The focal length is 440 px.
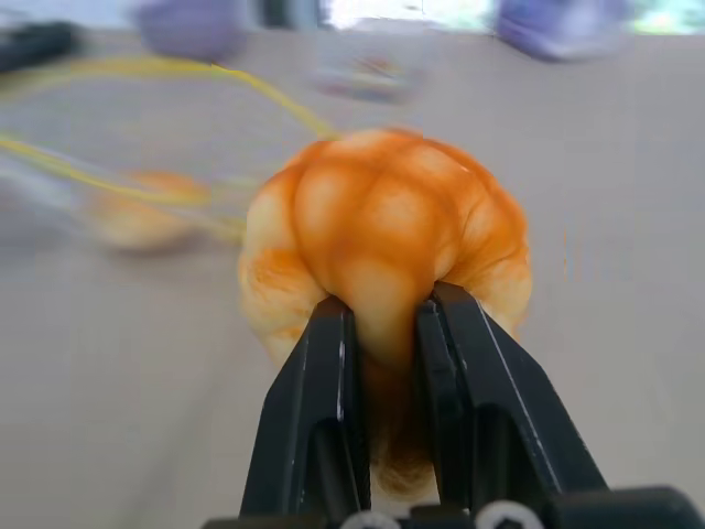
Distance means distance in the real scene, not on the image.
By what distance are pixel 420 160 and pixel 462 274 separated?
0.083 ft

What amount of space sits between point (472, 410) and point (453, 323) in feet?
0.049

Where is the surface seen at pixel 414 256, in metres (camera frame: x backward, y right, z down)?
(-0.077, 0.012, -0.001)

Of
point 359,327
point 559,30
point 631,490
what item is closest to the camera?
point 631,490

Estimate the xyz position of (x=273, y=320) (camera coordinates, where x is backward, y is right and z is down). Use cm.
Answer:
(-9.9, -1.7, 1.3)

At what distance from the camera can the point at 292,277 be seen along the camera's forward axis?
3.60 inches

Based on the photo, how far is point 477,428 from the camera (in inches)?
2.39

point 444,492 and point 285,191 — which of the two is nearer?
point 444,492

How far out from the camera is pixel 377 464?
0.084 metres

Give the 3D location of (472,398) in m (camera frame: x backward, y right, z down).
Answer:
(-0.060, 0.017, 0.019)

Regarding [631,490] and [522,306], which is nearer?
[631,490]

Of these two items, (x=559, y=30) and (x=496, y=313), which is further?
(x=559, y=30)

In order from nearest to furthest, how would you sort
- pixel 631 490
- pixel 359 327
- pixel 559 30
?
pixel 631 490 < pixel 359 327 < pixel 559 30

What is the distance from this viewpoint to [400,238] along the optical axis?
0.077 meters

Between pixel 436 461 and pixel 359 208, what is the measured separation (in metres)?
0.045

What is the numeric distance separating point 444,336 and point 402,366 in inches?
0.48

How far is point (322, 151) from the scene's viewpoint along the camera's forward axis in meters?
0.095

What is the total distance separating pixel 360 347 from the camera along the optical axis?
7.9 cm

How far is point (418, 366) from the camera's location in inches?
2.86

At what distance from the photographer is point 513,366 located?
64mm

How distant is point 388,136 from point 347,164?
15mm

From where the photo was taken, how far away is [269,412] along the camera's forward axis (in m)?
0.065
